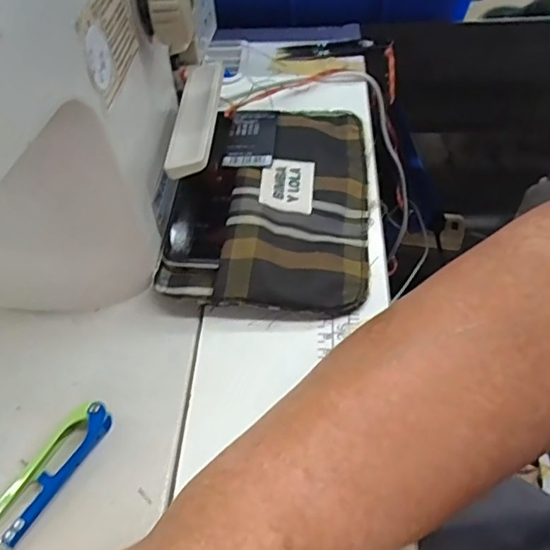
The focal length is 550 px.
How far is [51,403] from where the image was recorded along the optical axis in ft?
0.93

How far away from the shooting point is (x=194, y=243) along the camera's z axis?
338 mm

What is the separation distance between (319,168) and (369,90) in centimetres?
13.6

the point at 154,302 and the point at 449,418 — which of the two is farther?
the point at 154,302

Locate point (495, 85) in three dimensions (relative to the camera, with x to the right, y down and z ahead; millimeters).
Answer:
(288, -247, 718)

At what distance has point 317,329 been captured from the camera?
30.5 cm

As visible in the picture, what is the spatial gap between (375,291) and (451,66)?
449 millimetres

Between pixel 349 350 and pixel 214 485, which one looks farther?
pixel 349 350

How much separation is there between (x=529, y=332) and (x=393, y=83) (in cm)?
33.3

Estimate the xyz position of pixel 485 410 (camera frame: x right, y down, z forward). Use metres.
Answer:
(0.083, 0.053, 0.216)

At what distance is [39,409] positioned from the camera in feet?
0.92

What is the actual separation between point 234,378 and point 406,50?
480mm

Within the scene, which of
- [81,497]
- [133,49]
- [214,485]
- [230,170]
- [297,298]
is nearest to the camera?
[214,485]

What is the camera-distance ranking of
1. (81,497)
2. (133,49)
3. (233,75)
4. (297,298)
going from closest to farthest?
1. (81,497)
2. (133,49)
3. (297,298)
4. (233,75)

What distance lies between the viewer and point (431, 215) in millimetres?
984

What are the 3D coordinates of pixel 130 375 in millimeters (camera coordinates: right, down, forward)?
(-77, 53, 293)

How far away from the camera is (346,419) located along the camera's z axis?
21.2 centimetres

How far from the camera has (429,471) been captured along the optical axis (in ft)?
0.68

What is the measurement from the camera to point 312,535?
0.618 feet

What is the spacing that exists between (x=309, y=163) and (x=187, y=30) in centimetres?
12.2

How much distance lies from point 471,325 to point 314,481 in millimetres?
92

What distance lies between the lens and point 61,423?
0.893 feet

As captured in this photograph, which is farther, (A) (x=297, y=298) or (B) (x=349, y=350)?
(A) (x=297, y=298)
